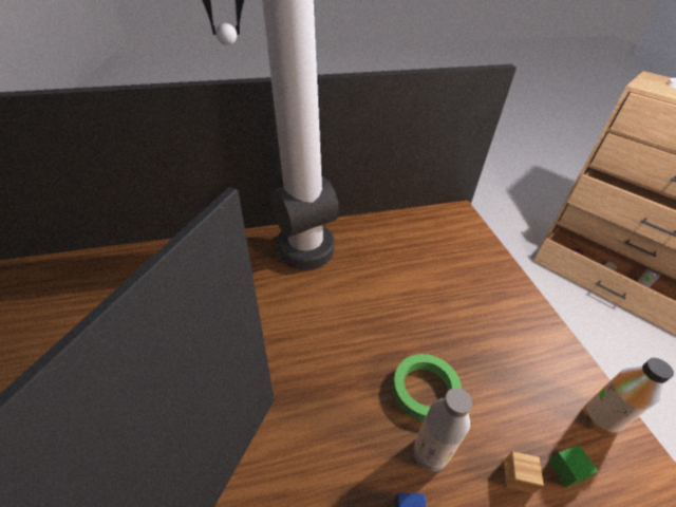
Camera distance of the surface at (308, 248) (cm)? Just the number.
81.5
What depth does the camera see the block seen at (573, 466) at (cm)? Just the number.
53.1
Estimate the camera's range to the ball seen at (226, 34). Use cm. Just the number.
81.7
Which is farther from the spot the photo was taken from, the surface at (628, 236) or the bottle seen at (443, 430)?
surface at (628, 236)
